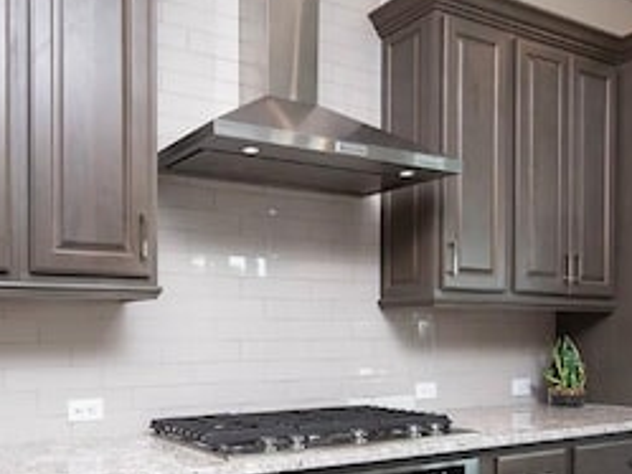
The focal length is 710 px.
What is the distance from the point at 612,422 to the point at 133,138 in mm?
2114

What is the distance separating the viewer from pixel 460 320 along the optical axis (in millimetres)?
3353

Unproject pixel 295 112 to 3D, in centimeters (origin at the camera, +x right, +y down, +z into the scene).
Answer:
(-8, -39, 240)

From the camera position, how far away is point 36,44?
200 cm

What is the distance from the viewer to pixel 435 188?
2942 millimetres

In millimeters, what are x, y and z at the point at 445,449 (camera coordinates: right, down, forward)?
(401, 676, 2201)

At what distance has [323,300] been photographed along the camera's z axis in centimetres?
292

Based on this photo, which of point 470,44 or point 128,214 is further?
point 470,44

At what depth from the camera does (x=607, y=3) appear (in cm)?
421

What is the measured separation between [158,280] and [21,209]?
21.7 inches

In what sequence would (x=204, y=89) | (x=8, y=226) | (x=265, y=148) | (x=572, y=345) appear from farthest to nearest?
1. (x=572, y=345)
2. (x=204, y=89)
3. (x=265, y=148)
4. (x=8, y=226)

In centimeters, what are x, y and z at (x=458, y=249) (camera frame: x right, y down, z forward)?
(55, 7, 290)

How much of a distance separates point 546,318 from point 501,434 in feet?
4.55

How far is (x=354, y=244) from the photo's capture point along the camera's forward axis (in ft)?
9.98

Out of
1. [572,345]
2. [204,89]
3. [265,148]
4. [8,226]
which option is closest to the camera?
[8,226]

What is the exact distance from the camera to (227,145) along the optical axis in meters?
2.21

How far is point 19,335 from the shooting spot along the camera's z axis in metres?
2.21

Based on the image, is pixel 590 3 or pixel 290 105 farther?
pixel 590 3

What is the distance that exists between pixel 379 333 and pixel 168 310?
0.99 m

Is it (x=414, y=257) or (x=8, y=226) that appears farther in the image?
(x=414, y=257)

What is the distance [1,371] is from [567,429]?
6.58 feet

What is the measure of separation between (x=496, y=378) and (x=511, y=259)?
702 millimetres

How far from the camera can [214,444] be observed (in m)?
1.96
